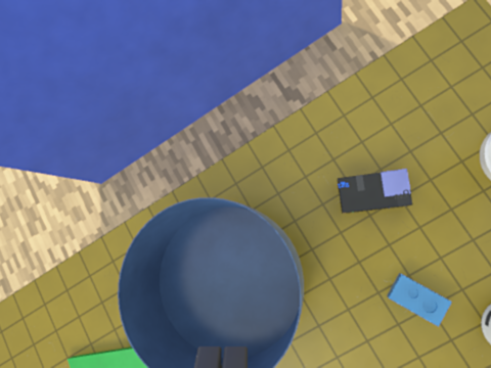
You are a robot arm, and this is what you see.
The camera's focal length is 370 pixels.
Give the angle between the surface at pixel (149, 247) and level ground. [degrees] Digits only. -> 87
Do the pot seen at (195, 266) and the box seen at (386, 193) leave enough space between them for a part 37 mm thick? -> Yep
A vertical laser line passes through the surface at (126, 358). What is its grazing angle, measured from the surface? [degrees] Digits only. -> 74
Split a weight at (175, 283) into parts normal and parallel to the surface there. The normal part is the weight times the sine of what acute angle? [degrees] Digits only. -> 90
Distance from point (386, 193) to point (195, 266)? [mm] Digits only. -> 287
